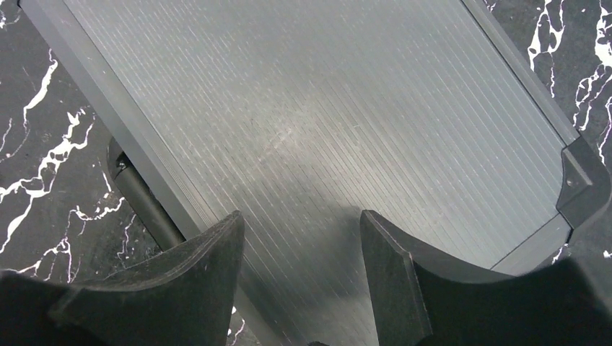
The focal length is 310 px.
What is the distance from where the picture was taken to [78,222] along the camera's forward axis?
0.270 m

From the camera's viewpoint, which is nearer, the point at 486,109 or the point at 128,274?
the point at 128,274

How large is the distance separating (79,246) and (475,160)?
31.5 centimetres

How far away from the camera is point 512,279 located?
41 millimetres

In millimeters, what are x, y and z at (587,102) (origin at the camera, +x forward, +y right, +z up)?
(270, 246, 64)

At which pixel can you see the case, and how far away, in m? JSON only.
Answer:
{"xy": [310, 108], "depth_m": 0.163}

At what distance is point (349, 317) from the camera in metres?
0.158

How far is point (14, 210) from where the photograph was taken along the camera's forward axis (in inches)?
10.63

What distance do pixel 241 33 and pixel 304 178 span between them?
8.2cm

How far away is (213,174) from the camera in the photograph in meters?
0.153

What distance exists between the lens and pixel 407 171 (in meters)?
0.167

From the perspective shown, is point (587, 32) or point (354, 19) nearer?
point (354, 19)

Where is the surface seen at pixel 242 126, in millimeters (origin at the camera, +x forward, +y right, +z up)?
(157, -32, 25)

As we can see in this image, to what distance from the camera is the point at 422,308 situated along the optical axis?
71 millimetres

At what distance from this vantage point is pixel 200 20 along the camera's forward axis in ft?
0.520

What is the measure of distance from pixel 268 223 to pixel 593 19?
0.335 metres

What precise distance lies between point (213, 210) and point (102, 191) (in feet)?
0.585

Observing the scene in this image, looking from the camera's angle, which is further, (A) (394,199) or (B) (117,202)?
(B) (117,202)
